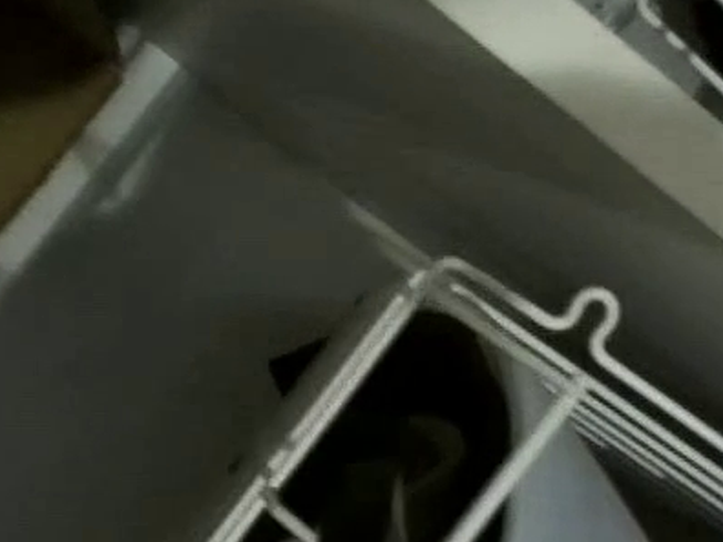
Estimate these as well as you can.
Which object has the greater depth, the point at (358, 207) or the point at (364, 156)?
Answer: the point at (358, 207)
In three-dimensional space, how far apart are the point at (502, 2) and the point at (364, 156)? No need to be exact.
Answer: approx. 200 mm
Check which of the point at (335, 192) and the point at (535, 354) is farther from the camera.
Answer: the point at (335, 192)
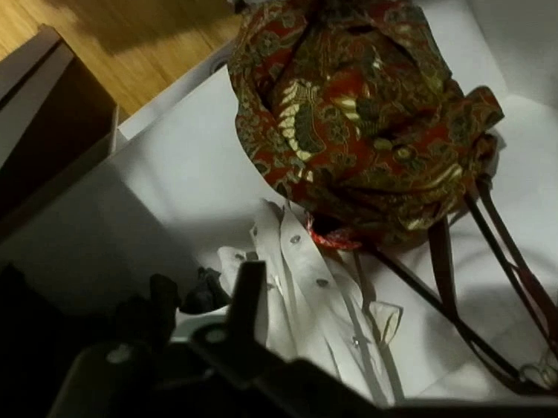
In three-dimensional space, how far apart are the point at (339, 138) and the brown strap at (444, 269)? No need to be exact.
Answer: approx. 254 mm
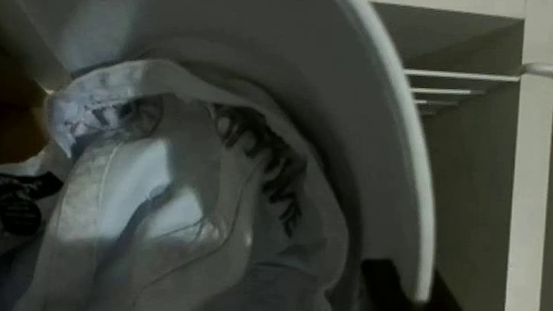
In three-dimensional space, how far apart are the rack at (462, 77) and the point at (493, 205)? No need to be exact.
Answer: approx. 72 mm
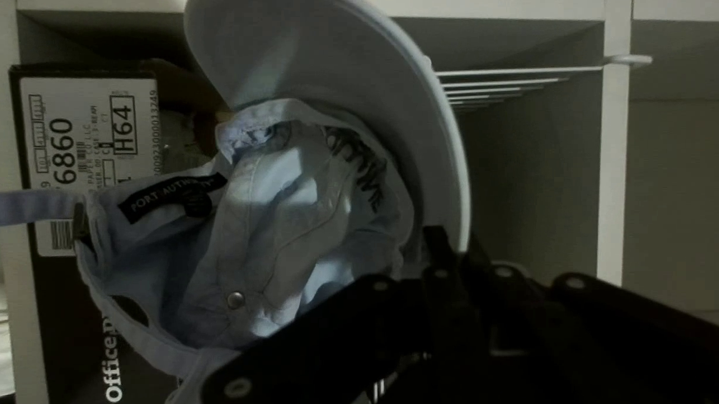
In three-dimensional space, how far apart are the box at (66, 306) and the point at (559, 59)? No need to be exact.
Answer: approx. 377 mm
